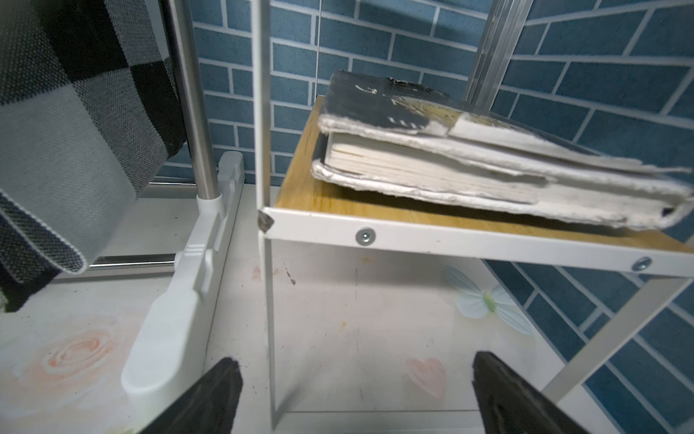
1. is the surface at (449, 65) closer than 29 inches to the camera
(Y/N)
Y
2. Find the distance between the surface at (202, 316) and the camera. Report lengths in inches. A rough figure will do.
8 inches
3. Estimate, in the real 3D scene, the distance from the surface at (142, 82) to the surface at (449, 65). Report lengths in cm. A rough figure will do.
42 centimeters
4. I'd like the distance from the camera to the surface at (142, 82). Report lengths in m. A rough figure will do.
0.21 meters
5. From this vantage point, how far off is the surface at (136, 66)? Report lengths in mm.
203 millimeters
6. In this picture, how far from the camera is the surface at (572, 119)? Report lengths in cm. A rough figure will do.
32 centimeters
